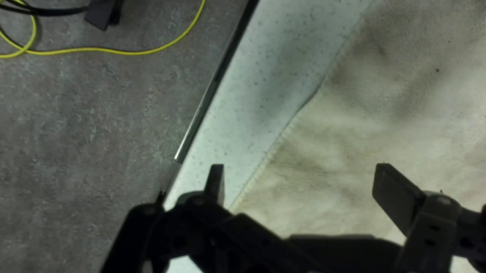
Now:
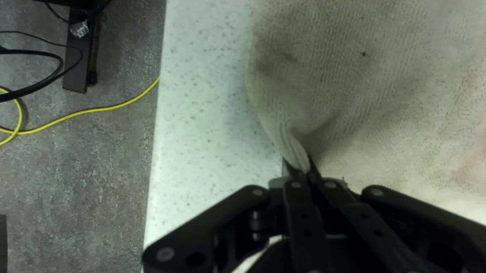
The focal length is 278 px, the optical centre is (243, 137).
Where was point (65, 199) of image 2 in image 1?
[57, 128]
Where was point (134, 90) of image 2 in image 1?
[153, 42]
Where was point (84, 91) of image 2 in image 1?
[104, 29]
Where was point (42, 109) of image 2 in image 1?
[57, 34]
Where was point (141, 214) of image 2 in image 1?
[126, 162]
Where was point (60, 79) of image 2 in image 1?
[83, 10]
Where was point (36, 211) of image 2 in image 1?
[25, 132]
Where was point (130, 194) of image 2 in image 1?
[122, 141]
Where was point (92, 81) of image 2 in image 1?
[114, 21]
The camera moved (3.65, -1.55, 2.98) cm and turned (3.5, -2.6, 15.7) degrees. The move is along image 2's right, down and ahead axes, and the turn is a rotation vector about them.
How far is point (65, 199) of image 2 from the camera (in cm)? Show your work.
Same point in image 1: (57, 128)
Lens distortion: small
Without the rotation = (57, 128) rotated by (-3.5, 2.6, -15.7) degrees = (80, 193)
Shift in x = 80 - 65 = 15 px
Pixels from centre = 80 - 243 = -163 px
Depth = (focal length * move right - pixels from centre * move ahead) / shift = (278 * 3.65 - (-163) * 2.98) / 15 = (1014.7 - (-485.74)) / 15 = 1500.44 / 15 = 100.0 cm
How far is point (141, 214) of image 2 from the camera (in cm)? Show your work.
Same point in image 1: (126, 162)
Lens distortion: small
Without the rotation = (126, 162) rotated by (-3.5, 2.6, -15.7) degrees = (153, 207)
Shift in x = 153 - 141 = 12 px
Pixels from centre = 153 - 243 = -90 px
Depth = (focal length * move right - pixels from centre * move ahead) / shift = (278 * 3.65 - (-90) * 2.98) / 12 = (1014.7 - (-268.2)) / 12 = 1282.9 / 12 = 106.9 cm
